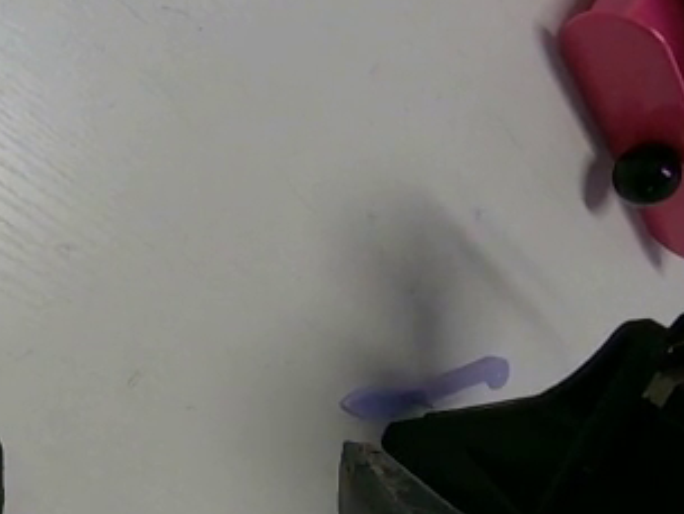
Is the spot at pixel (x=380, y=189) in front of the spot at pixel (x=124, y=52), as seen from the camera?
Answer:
no
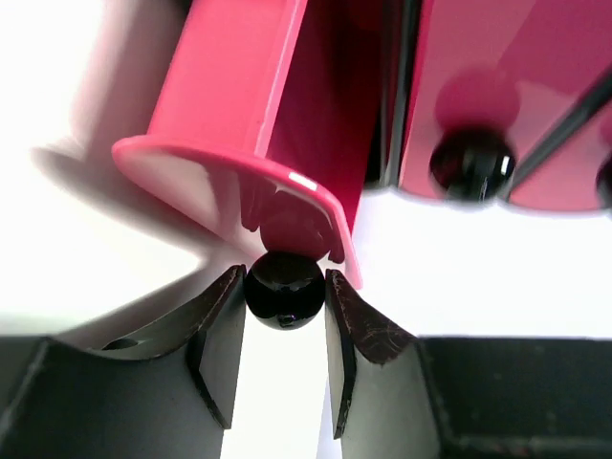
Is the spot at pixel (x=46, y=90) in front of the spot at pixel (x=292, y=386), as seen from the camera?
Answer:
yes
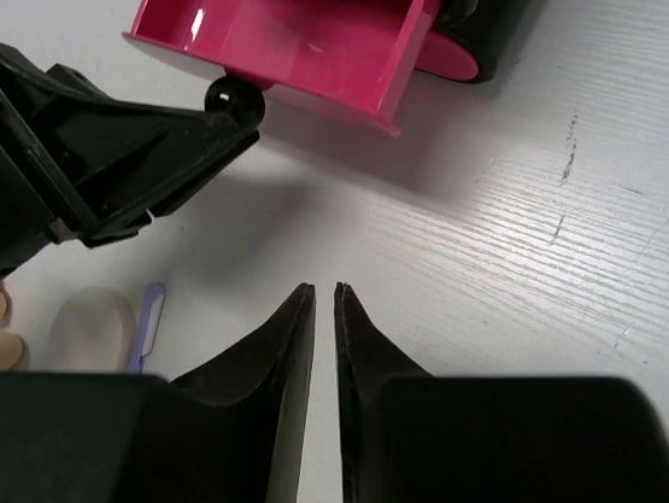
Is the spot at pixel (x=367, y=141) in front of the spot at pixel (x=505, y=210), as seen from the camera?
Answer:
no
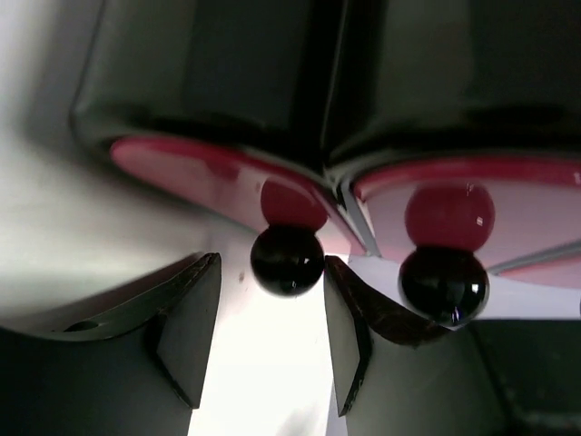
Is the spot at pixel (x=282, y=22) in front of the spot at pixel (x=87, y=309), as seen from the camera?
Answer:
yes
